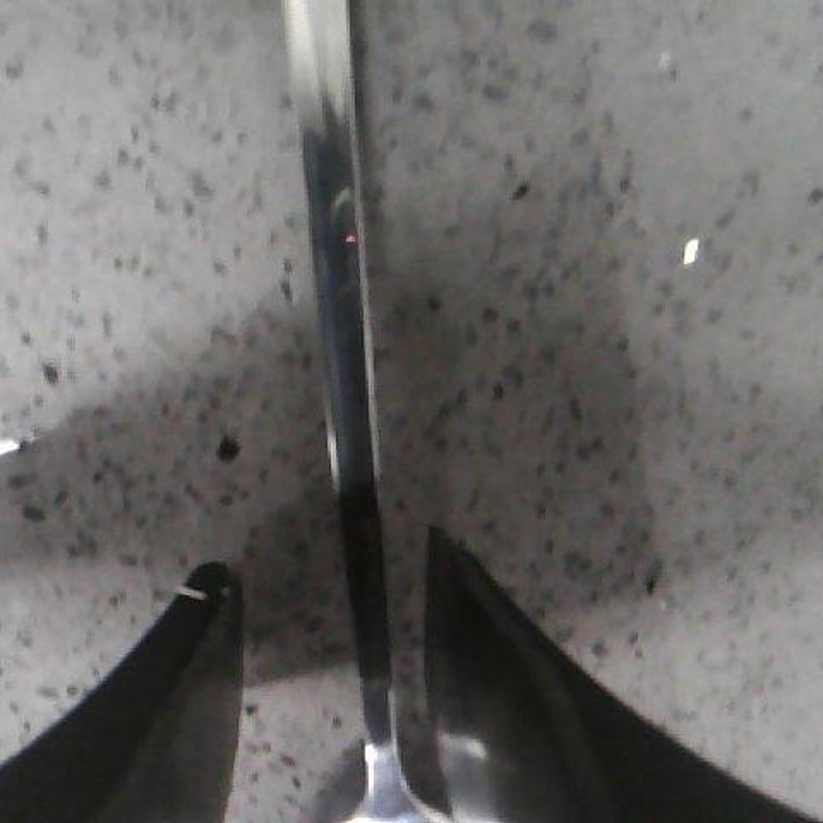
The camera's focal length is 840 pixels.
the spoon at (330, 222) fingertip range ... 0.056 meters
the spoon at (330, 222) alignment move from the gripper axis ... 0.002 meters left; 0.052 meters up
